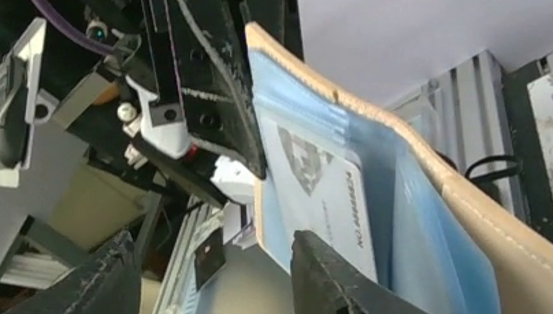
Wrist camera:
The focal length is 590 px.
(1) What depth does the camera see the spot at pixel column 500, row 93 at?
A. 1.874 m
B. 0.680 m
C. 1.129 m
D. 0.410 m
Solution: B.
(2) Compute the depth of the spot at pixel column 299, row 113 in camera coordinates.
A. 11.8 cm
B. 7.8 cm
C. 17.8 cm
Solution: C.
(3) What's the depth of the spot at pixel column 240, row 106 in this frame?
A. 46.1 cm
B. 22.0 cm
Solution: B.
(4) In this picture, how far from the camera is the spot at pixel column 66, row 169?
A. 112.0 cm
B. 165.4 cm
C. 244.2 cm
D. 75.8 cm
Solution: C.
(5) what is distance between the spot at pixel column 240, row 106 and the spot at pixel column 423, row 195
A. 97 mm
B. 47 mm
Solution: A.
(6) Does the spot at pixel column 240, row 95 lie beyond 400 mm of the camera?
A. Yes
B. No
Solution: B.
